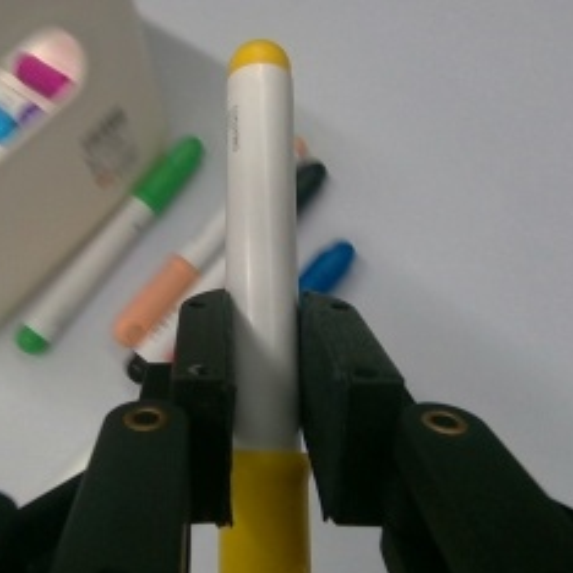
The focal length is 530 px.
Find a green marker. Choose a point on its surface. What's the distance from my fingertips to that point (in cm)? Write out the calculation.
Where the fingertips would meet: at (252, 325), depth ≈ 11.2 cm
Green marker: at (52, 309), depth ≈ 24.5 cm
Ahead = object depth - fingertip depth = 24.5 - 11.2 = 13.3 cm
Right of the fingertips ≈ -8.1 cm
Down from the fingertips ≈ 0.1 cm
Total distance = √(ahead² + right² + down²) = √(13.3² + (-8.1)² + 0.1²) = 15.6 cm
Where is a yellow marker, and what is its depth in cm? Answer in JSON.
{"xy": [265, 537], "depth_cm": 8.8}
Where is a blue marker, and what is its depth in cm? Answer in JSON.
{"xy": [324, 273], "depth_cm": 23.3}
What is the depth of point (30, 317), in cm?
24.4
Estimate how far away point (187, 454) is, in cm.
6.4
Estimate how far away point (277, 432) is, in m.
0.093
